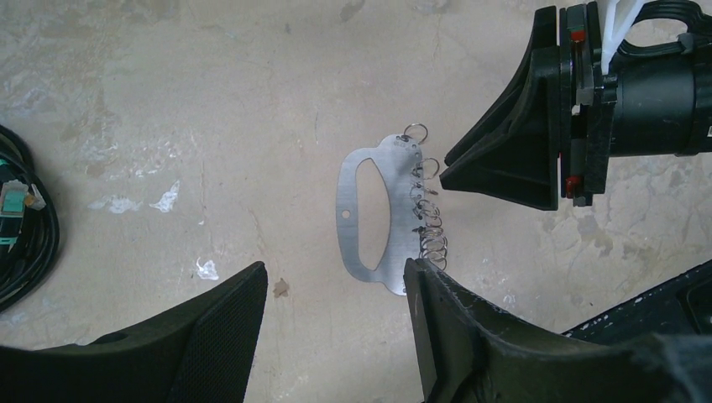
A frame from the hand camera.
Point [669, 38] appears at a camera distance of 41.5 centimetres.
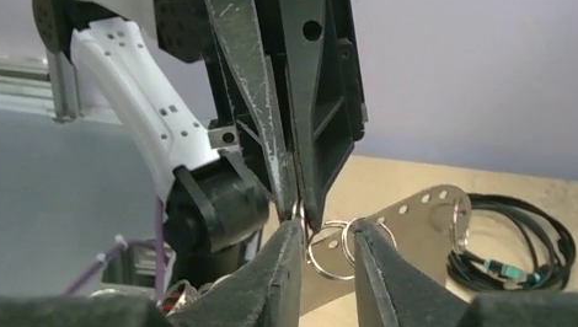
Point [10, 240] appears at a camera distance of 59.9 centimetres.
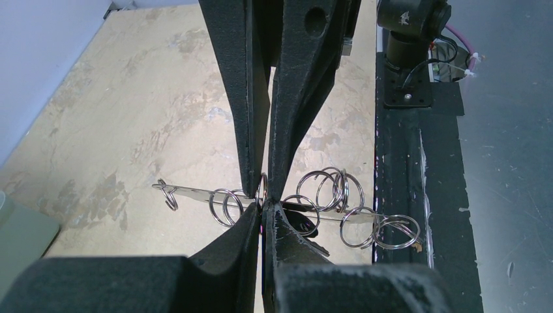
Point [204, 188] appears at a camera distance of 43.9 centimetres.
